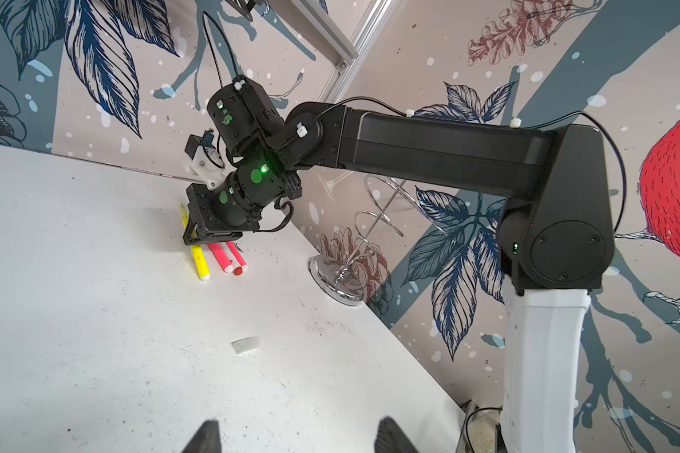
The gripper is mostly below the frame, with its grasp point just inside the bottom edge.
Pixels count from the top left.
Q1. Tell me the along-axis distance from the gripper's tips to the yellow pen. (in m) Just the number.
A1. 0.362

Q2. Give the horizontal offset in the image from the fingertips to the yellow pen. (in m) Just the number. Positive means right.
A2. -0.147

